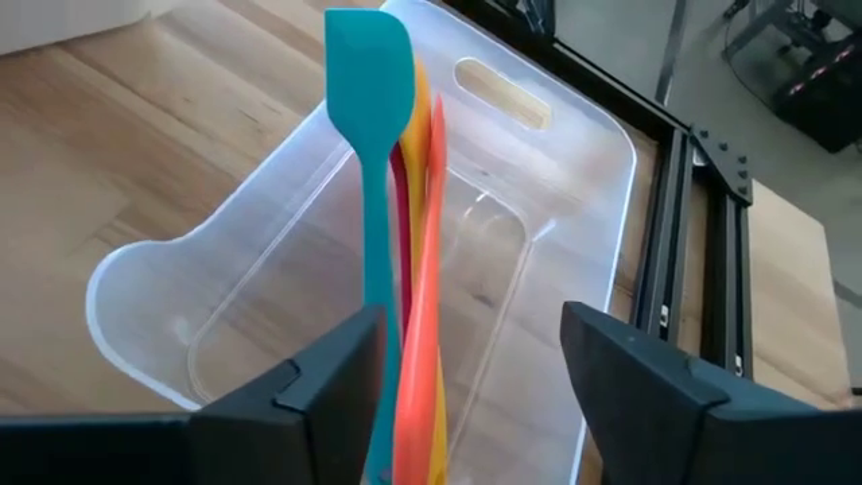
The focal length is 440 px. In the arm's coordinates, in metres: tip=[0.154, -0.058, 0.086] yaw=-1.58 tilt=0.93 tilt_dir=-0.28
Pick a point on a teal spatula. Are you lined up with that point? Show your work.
Teal spatula: pixel (373, 162)
Spot straight below the gripper: (382, 395)
Offset right in the image ≈ -0.024 m
Offset up in the image ≈ 0.080 m
Image right, in the arm's axes = (cos(yaw), sin(yaw)) = (cos(-1.58), sin(-1.58)) = (-0.009, -1.000)
Image up, in the arm's axes = (-sin(yaw), cos(yaw)) = (1.000, -0.009)
Move = offset right × image right + offset up × image up = -0.024 × (-0.009, -1.000) + 0.080 × (1.000, -0.009) = (0.080, 0.023) m
New position = tip + move = (0.154, -0.058) + (0.080, 0.023) = (0.234, -0.035) m
Distance to move = √(0.080² + 0.023²) = 0.083 m
Lined up (within 0.02 m)? 0.083 ≥ 0.02, so no
